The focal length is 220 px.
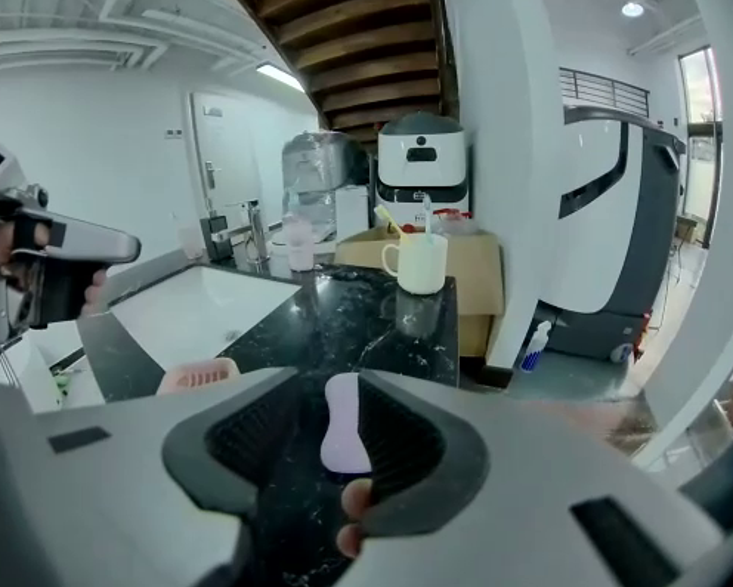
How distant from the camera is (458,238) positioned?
0.730 m

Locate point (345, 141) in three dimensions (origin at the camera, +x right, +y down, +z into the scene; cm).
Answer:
(-12.2, -106.2, 133.5)

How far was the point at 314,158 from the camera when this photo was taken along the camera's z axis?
4.336 feet

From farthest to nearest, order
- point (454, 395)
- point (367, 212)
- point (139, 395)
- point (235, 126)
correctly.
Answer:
1. point (235, 126)
2. point (367, 212)
3. point (139, 395)
4. point (454, 395)

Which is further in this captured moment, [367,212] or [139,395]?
[367,212]

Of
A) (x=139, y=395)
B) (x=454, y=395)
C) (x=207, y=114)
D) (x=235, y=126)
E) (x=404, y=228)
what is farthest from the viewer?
(x=235, y=126)

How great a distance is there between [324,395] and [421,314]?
0.647 ft

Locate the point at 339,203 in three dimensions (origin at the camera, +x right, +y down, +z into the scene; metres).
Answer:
(-0.134, -0.465, 1.078)

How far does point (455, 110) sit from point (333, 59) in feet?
4.126

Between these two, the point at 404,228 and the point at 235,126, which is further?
the point at 235,126

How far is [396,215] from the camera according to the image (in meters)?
1.255

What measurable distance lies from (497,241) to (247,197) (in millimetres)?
3078

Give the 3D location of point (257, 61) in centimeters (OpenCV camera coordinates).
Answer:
(-118.1, -273.0, 157.1)

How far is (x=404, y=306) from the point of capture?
0.372m

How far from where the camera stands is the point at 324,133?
1.254m

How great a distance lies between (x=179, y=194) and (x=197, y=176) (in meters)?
0.316

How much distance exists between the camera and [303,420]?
0.197 m

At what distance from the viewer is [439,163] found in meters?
1.093

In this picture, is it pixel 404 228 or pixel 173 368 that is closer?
pixel 173 368

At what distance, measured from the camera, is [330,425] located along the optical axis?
18.0 cm

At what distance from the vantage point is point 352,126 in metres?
2.020

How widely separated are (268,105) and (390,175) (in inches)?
117.82

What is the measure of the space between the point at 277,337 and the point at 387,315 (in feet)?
0.556
